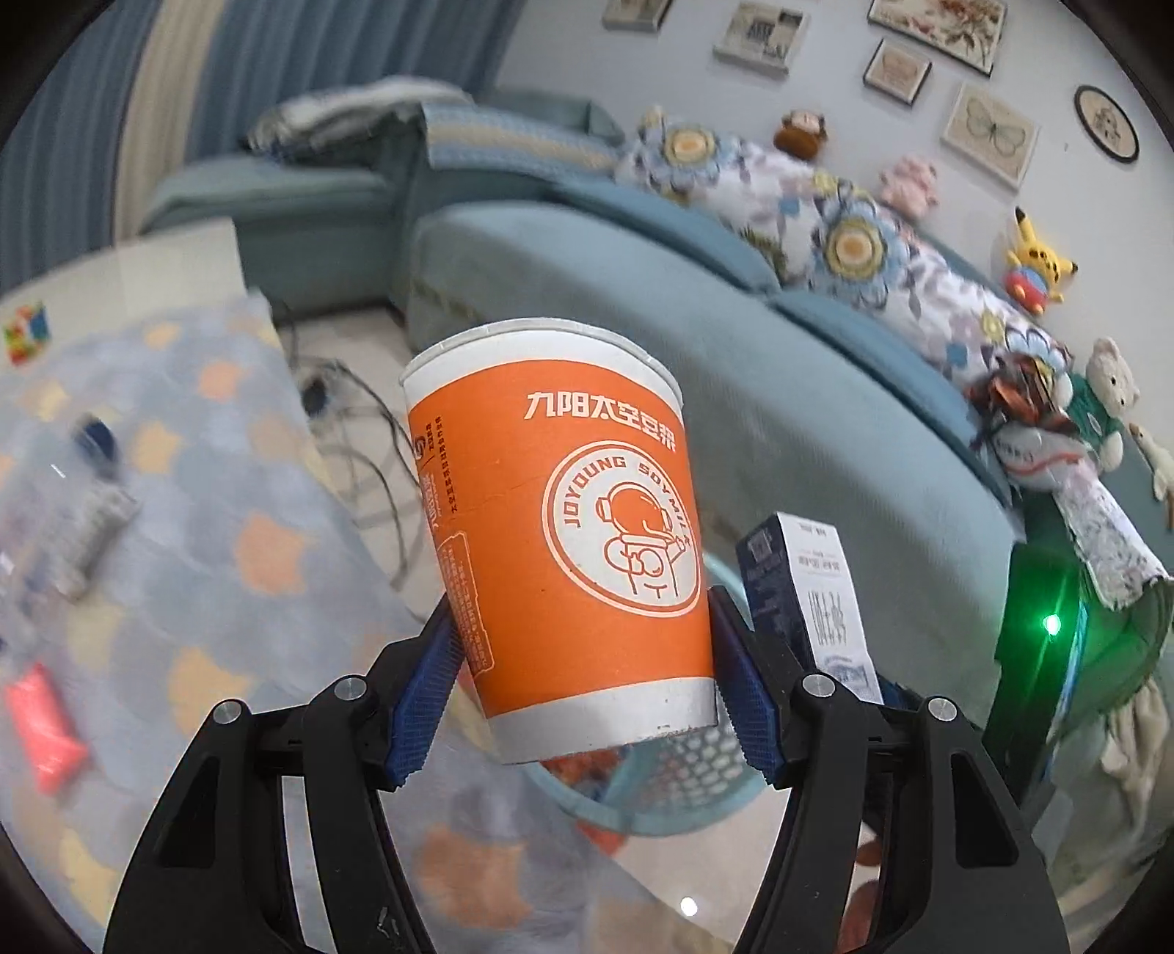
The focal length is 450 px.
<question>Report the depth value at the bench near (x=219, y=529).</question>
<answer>~19.9 centimeters</answer>
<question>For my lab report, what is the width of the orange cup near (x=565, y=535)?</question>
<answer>~6.5 centimeters</answer>
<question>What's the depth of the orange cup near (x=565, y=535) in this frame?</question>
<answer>~9.4 centimeters</answer>
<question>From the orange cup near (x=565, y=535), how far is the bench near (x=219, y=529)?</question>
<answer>~23.6 centimeters</answer>
